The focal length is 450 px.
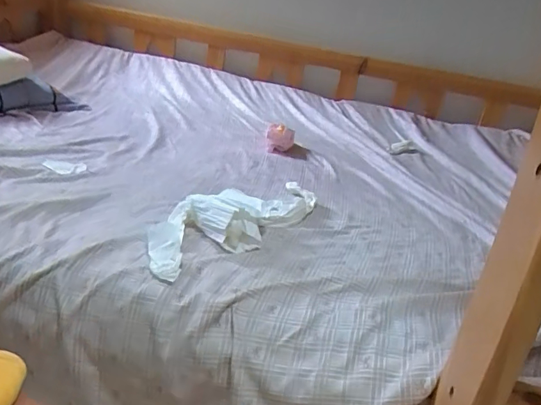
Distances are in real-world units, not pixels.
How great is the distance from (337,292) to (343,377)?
146 millimetres

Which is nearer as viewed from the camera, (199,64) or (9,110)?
(9,110)

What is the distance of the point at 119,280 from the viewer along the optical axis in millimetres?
651

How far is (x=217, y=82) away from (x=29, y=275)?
4.969ft

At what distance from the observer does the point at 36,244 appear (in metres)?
0.70

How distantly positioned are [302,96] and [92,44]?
0.94 meters

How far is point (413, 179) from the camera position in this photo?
1.21 meters

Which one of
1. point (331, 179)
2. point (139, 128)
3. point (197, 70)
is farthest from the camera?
point (197, 70)

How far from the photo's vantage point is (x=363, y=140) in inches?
58.49

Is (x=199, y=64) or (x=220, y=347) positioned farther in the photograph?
(x=199, y=64)

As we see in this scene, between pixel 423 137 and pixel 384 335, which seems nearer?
pixel 384 335

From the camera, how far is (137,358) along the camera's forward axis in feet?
2.04

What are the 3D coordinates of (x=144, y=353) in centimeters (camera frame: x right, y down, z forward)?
(-17.2, 20.6, 62.0)

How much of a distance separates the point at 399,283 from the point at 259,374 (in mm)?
270

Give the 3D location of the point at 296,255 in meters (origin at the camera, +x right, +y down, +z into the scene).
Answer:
(0.045, 0.092, 0.793)

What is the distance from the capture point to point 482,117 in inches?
65.20

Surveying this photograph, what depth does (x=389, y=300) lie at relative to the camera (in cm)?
66.4

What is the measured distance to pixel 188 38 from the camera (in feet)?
6.13

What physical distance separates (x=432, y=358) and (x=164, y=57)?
1791 mm

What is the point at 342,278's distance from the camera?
0.71 meters

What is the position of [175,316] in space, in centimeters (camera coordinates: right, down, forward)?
(-12.9, 15.5, 61.6)

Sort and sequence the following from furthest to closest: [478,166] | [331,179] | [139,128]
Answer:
[139,128] > [478,166] > [331,179]

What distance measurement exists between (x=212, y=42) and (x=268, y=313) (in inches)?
56.93
